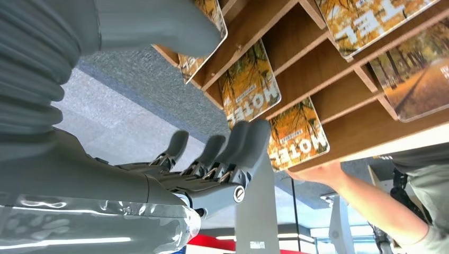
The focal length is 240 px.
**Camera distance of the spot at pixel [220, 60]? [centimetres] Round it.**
~18 centimetres

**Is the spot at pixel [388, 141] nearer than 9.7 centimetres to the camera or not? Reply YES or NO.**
NO

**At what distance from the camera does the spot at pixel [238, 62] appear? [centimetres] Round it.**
~19 centimetres

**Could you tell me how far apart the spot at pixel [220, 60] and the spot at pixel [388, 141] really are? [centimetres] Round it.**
~13 centimetres

